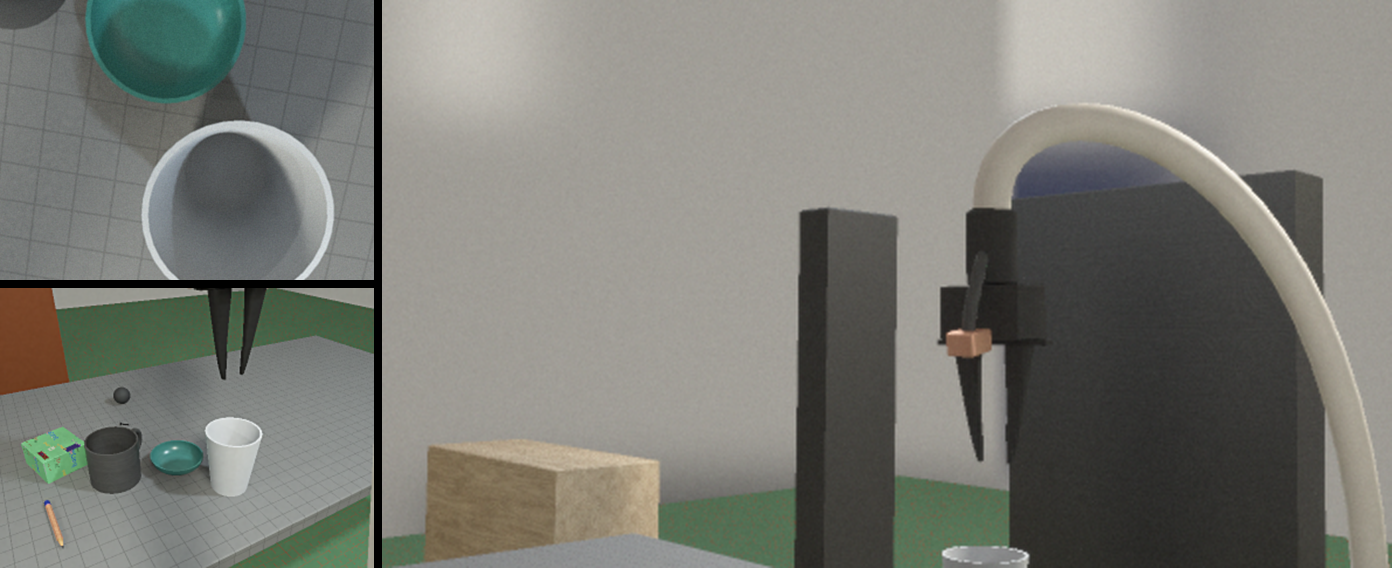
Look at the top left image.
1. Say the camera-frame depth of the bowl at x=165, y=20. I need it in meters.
0.31 m
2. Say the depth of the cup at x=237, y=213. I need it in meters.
0.32 m
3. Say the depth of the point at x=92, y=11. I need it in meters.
0.29 m
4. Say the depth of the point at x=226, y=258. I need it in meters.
0.26 m
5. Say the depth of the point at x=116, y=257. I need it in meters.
0.33 m
